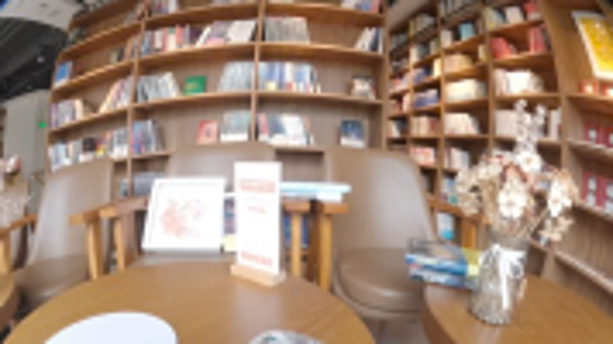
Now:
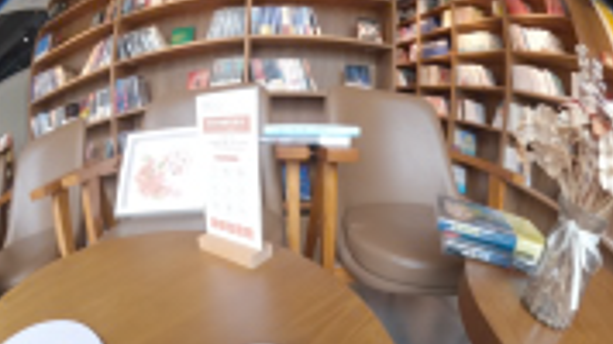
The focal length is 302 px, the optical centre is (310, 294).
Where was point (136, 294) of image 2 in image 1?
[188, 298]
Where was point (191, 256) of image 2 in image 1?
[224, 278]
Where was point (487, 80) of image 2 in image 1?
[472, 128]
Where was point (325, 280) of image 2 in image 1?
[322, 294]
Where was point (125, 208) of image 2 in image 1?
[151, 243]
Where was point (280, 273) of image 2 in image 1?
[291, 290]
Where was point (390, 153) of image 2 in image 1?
[377, 205]
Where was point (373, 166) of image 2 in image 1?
[362, 217]
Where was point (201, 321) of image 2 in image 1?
[240, 314]
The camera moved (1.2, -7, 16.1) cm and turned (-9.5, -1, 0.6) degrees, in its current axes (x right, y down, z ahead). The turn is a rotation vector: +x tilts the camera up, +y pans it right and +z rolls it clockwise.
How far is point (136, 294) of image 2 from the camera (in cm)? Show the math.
In image 1: (188, 298)
Lens distortion: too large to triangulate
Depth by eye ≈ 32.2 cm
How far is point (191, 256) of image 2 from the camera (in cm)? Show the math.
In image 1: (224, 278)
Lens distortion: too large to triangulate
Depth by eye ≈ 39.9 cm
